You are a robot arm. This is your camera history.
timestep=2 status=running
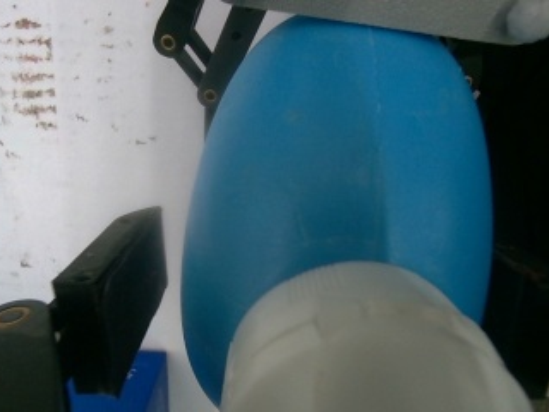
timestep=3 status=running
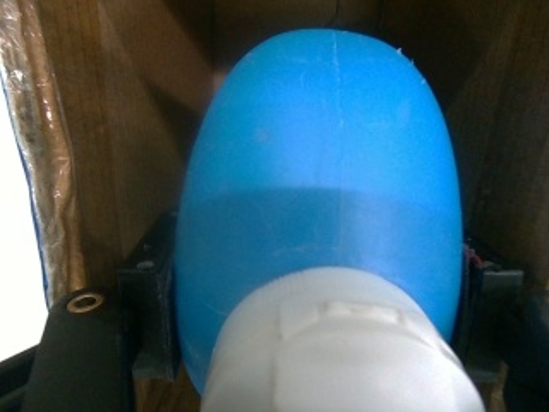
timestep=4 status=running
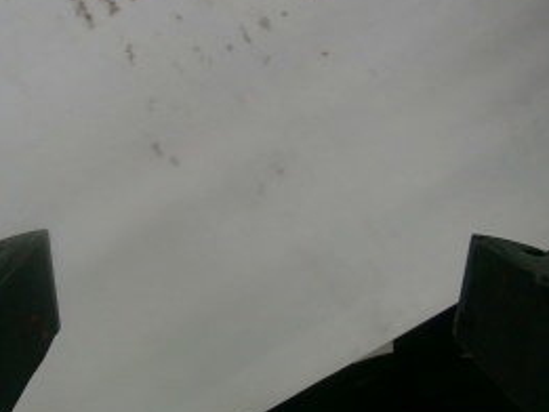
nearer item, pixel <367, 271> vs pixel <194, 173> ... Pixel <194, 173>
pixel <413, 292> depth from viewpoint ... 10.7 inches
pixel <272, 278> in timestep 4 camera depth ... 9.9 inches
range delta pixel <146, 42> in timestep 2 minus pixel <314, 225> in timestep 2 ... 7.5 inches
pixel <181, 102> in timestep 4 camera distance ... 8.6 inches
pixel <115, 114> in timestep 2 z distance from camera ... 10.4 inches
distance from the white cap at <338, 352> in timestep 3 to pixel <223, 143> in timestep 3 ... 1.7 inches
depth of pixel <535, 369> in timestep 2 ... 2.9 inches
